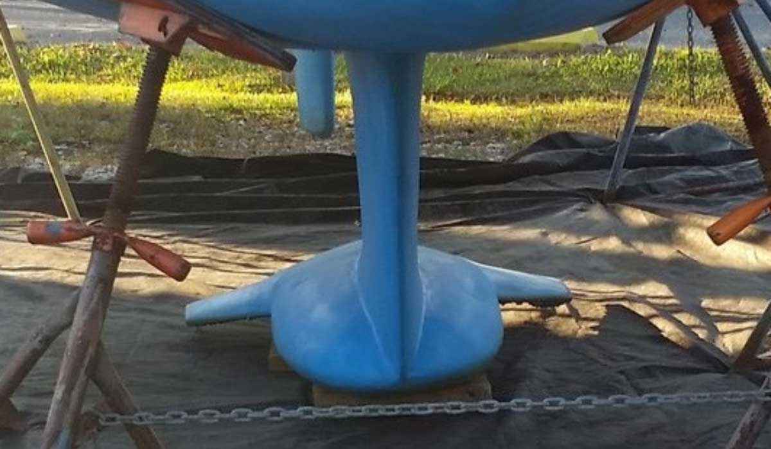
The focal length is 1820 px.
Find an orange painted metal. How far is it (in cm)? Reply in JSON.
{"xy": [107, 237], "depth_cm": 458.6}
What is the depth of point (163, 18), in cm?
440.9
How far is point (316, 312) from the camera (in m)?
5.537
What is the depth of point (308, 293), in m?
5.660
